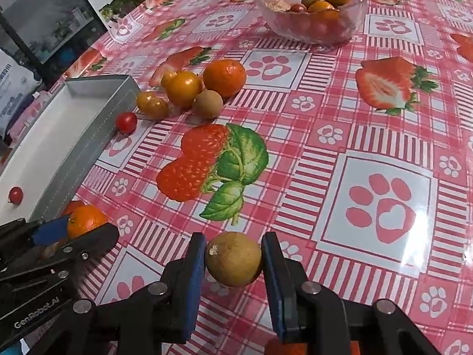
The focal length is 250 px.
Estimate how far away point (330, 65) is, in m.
0.214
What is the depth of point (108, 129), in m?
0.256
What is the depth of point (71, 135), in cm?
29.9
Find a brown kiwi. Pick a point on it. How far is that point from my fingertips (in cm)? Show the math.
Where the fingertips would meet: at (234, 246), depth ≈ 12.9 cm
Brown kiwi: at (234, 258), depth ≈ 10.0 cm
Forward = object depth − fingertip depth = 10.0 − 12.9 = -2.9 cm
Right of the fingertips ≈ 0.0 cm
Down from the fingertips ≈ -0.3 cm
Total distance = √(forward² + right² + down²) = √((-2.9)² + 0.0² + (-0.3)²) = 2.9 cm
